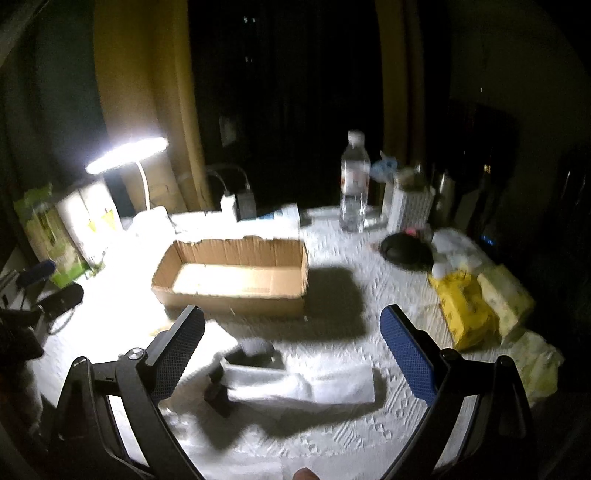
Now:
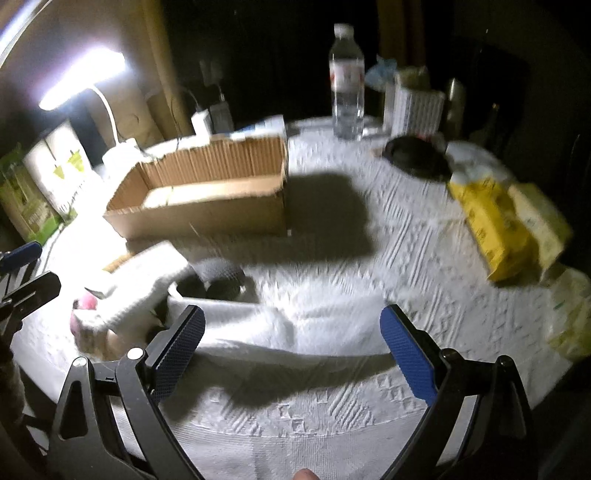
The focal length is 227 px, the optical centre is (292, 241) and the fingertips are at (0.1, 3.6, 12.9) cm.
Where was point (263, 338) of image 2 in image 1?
[292, 392]
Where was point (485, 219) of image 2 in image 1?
[452, 306]
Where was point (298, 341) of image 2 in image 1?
[315, 394]
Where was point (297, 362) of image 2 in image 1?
[313, 407]
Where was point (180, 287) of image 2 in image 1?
[228, 357]
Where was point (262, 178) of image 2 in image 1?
[283, 269]
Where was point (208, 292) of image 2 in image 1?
[249, 361]
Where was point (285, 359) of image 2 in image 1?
[305, 406]
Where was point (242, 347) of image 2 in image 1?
[279, 398]
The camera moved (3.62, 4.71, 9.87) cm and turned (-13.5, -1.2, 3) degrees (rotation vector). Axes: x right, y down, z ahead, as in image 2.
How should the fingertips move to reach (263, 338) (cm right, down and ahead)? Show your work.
In image 1: (292, 392)
Lens distortion: too large to triangulate
Depth ~ 16.4 cm
Right of the camera ~ -2.3 cm
Down from the camera ~ 7.5 cm
From the fingertips = (right, down, depth) - fingertips = (-2.3, 7.5, 16.4) - (0.1, 3.6, 12.9) = (-2.4, 3.9, 3.5) cm
Between the fingers? no
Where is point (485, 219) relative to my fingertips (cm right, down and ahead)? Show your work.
In image 1: (452, 306)
Lens distortion: too large to triangulate
Depth ~ 19.5 cm
Right of the camera ~ 22.6 cm
Down from the camera ~ -2.5 cm
From the fingertips = (right, down, depth) - fingertips = (22.6, -2.5, 19.5) - (0.1, 3.6, 12.9) = (22.5, -6.1, 6.6) cm
Between the fingers? no
